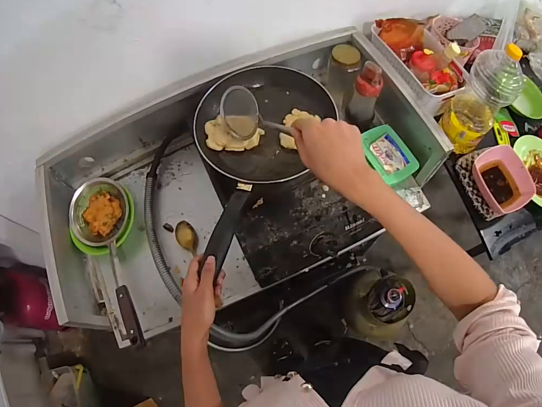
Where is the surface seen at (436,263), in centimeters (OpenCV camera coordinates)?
(17.5, 6.3, 31.8)

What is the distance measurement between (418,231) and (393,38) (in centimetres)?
53.5

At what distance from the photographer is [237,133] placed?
0.593 metres

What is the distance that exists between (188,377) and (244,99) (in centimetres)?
43.8

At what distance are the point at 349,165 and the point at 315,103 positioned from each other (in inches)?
11.46

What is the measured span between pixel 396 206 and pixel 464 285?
116 millimetres

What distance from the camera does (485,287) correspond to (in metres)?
0.296

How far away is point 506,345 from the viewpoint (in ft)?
0.756

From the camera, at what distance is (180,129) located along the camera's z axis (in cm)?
78.8

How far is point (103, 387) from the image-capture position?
44.03 inches

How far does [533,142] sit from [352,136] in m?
0.628

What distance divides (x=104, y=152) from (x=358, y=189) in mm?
648

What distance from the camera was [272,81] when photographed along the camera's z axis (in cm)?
62.5

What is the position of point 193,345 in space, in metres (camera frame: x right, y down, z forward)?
(-0.096, 0.175, 0.378)

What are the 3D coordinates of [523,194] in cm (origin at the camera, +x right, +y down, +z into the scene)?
(56.0, -2.5, 58.2)

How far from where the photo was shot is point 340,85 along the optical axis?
0.735 metres

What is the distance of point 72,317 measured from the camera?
0.489 meters

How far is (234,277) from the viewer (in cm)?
65.7
